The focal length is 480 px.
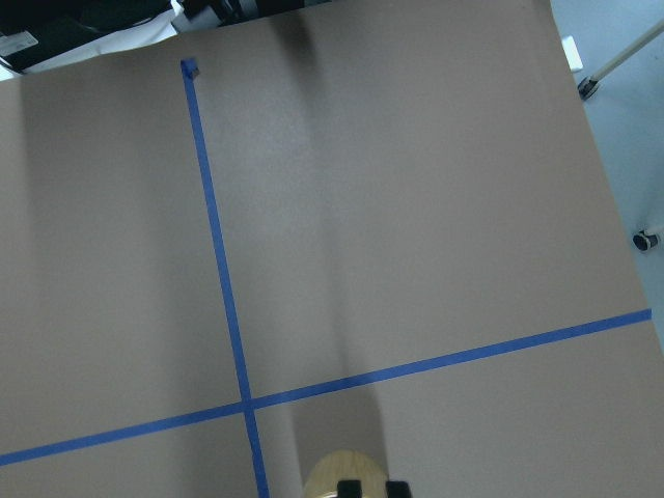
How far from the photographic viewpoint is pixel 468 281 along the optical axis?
0.477 metres

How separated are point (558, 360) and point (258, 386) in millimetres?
291

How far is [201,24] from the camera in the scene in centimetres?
60.4

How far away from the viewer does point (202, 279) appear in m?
0.490

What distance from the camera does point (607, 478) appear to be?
1.452ft

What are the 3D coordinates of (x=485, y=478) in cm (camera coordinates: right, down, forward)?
(14.2, 21.6, 44.8)

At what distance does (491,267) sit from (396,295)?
9.8 cm

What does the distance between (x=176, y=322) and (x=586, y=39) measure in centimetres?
159.1

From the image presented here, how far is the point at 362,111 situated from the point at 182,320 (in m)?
0.286

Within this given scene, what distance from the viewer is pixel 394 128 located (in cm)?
50.5

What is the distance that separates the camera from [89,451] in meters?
0.469

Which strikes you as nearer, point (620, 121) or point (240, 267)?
point (240, 267)

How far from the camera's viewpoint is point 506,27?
20.27 inches

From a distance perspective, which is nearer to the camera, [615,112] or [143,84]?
[143,84]

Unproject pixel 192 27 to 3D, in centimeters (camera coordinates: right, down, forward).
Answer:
(-17.8, -27.8, 60.6)

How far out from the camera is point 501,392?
0.459m

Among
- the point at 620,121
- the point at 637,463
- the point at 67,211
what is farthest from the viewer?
the point at 620,121

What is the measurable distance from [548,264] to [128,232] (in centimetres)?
42.9

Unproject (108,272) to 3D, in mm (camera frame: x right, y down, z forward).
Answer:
(-232, 26, 496)

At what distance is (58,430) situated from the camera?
47.3 centimetres

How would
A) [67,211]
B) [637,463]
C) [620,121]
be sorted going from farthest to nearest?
[620,121], [67,211], [637,463]

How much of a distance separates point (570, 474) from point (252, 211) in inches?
15.62

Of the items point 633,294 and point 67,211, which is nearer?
point 633,294
